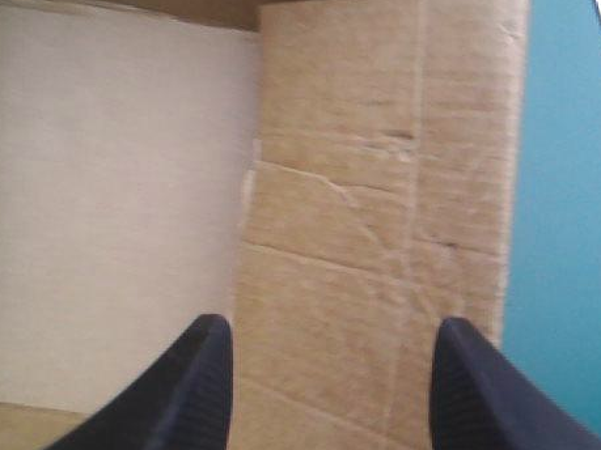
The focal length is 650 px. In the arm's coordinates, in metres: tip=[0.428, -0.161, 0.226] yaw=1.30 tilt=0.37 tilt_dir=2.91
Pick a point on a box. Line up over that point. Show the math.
Box: at (85, 158)
Where the gripper would land: (332, 268)
Error right in the image ≈ -0.106 m
Error up in the image ≈ 0.046 m
Image right, in the arm's axes = (cos(yaw), sin(yaw)) = (cos(1.30), sin(1.30)) = (0.267, 0.964)
Image up, in the arm's axes = (-sin(yaw), cos(yaw)) = (-0.964, 0.267)
Move = error right × image right + error up × image up = -0.106 × (0.267, 0.964) + 0.046 × (-0.964, 0.267) = (-0.073, -0.090) m
Target = tip + move = (0.428, -0.161) + (-0.073, -0.090) = (0.355, -0.251) m
Length of the move = √((-0.073)² + (-0.090)²) = 0.116 m
Lined up before the move (within 0.02 m)? 0.116 ≥ 0.02, so no
